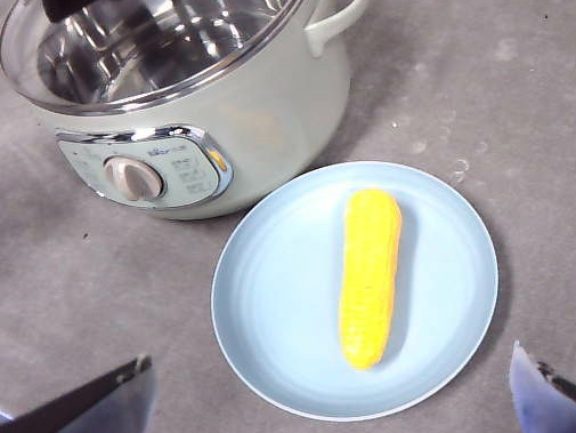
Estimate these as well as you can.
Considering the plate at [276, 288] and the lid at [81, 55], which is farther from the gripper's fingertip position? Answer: The lid
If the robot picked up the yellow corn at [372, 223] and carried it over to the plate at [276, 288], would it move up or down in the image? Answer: Down
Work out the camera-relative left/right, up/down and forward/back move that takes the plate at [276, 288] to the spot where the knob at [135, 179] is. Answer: Left by 9.3cm / up by 7.6cm / back by 3.0cm
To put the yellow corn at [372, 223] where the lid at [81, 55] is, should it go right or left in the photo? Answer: Left
